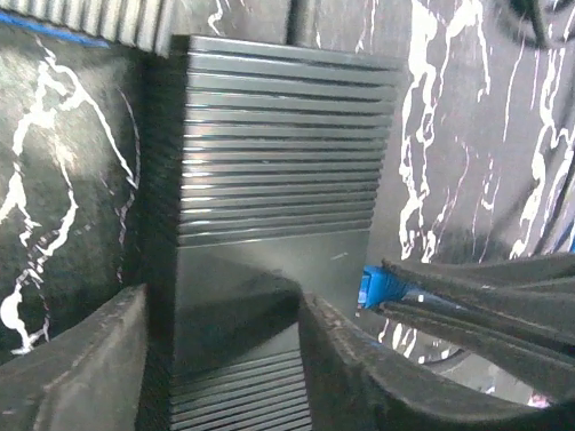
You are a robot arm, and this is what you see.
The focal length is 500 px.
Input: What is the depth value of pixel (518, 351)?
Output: ~15.4cm
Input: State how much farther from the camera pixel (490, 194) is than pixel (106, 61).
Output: ~17.5cm
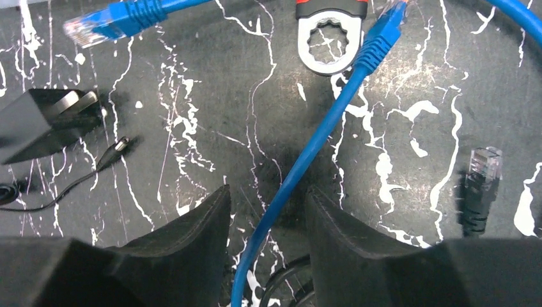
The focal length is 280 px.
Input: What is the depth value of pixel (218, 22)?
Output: ~15.3cm
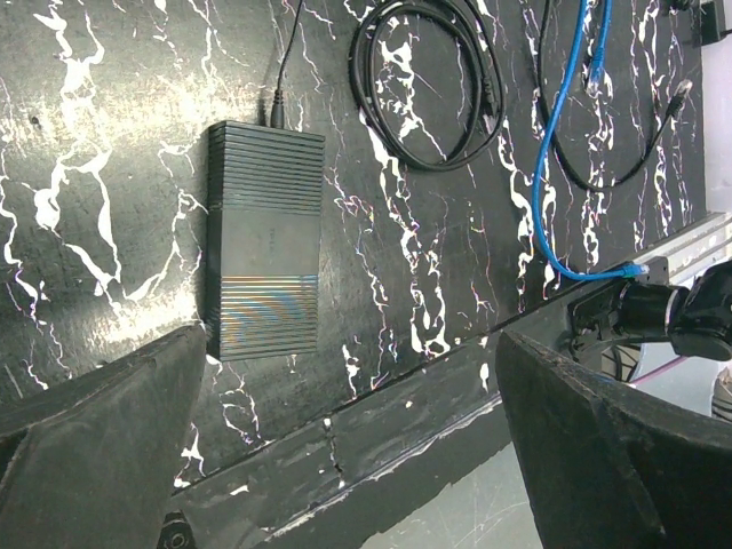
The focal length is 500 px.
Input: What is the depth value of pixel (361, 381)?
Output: ~38.0cm
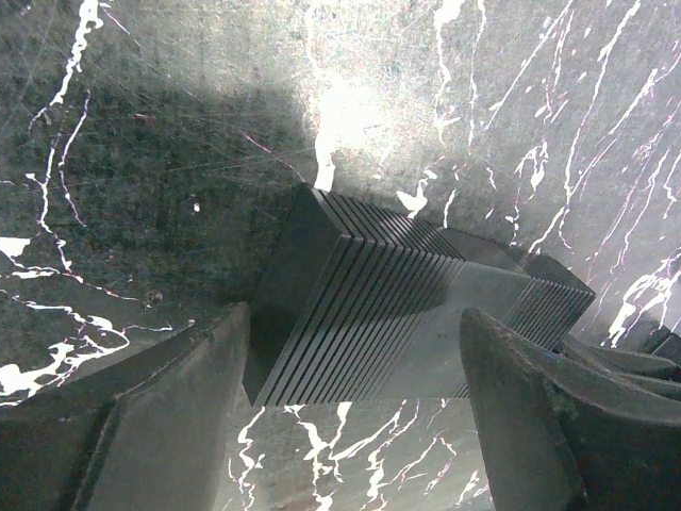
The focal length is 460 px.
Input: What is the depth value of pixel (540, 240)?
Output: ~20.1cm
